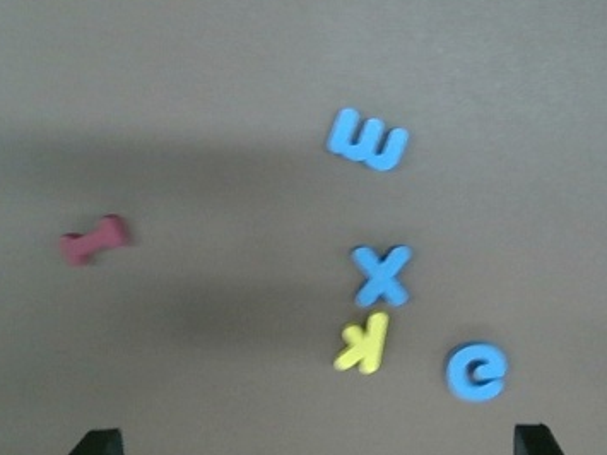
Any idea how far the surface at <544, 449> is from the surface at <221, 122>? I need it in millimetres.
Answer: Roughly 250 millimetres.
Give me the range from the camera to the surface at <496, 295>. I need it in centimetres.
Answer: Roughly 35.2 centimetres.
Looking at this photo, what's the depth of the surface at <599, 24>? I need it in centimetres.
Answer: Roughly 32.3 centimetres.
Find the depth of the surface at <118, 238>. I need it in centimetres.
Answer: Roughly 35.2 centimetres.
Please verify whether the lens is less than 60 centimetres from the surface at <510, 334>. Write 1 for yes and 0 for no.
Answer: 1
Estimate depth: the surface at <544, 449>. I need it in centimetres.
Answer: Roughly 13.2 centimetres.
